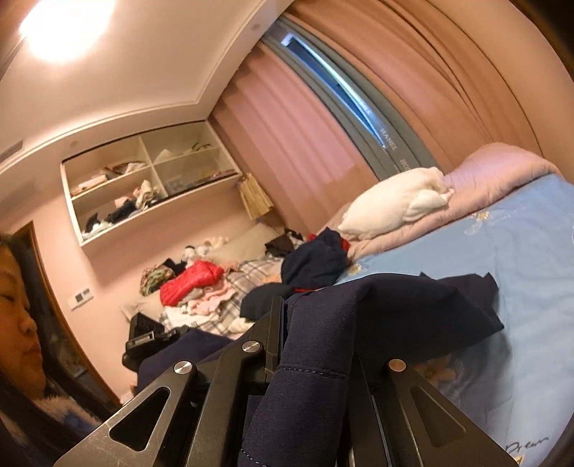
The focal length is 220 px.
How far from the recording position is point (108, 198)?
108.8 cm

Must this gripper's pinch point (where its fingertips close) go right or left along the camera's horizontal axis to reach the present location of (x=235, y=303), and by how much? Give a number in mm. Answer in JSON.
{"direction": "left", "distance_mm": 238}

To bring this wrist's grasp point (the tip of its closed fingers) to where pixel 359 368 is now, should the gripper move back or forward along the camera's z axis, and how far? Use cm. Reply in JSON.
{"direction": "back", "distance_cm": 5.9}

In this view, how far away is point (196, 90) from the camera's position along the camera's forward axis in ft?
4.17

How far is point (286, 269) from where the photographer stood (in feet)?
3.14

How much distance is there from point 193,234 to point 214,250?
212mm

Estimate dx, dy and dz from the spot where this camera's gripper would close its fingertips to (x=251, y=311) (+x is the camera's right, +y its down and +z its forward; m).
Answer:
(-0.131, 0.213, 0.721)

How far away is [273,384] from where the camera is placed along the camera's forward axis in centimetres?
6.2

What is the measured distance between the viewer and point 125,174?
106.3 centimetres

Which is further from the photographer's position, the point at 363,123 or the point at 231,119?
the point at 231,119

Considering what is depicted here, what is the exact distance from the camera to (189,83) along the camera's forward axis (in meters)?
1.15

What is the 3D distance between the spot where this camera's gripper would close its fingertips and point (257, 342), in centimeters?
4.7

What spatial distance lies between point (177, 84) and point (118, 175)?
28.33 inches

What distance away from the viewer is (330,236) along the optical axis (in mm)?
908

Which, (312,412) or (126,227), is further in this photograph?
(126,227)

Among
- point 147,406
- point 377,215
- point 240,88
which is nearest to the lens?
point 147,406

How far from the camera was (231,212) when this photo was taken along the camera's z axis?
6.071ft

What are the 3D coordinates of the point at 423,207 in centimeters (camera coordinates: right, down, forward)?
(43.9, -12.6, 60.8)

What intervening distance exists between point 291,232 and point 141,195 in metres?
1.10

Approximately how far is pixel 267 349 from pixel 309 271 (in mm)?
800

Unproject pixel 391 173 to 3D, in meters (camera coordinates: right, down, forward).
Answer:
(0.651, -0.450, 1.204)

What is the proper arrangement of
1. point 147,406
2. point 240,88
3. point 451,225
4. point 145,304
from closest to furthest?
point 147,406 → point 451,225 → point 145,304 → point 240,88

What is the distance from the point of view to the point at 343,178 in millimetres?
1426

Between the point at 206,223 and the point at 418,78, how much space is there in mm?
1749

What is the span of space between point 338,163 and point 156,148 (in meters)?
1.32

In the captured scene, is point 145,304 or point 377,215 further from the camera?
point 145,304

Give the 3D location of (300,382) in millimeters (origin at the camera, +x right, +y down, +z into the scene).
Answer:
(5, 43, 62)
